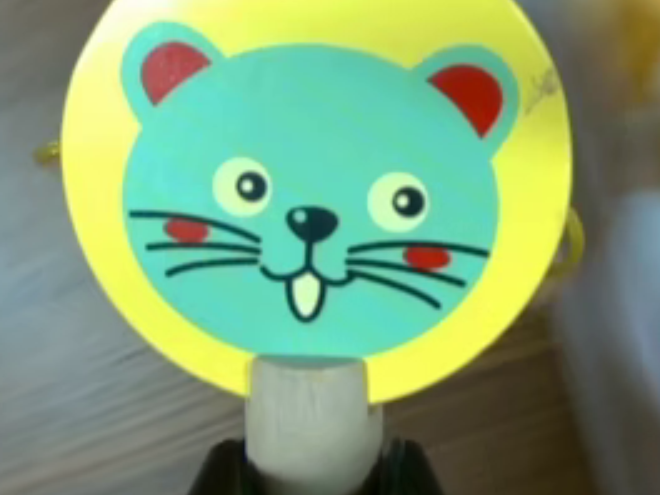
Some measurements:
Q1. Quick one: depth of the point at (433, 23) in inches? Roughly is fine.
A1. 3 inches

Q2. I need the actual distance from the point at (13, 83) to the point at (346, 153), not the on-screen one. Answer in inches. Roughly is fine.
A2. 7 inches

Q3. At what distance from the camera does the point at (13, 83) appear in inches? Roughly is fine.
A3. 8 inches

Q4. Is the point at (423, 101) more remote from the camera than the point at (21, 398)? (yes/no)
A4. no

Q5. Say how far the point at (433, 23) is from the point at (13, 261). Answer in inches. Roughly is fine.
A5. 7 inches

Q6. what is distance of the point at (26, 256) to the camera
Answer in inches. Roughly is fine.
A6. 9 inches

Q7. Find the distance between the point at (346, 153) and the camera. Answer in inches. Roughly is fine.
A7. 3 inches

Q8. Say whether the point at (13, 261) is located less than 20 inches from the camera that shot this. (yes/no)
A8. yes

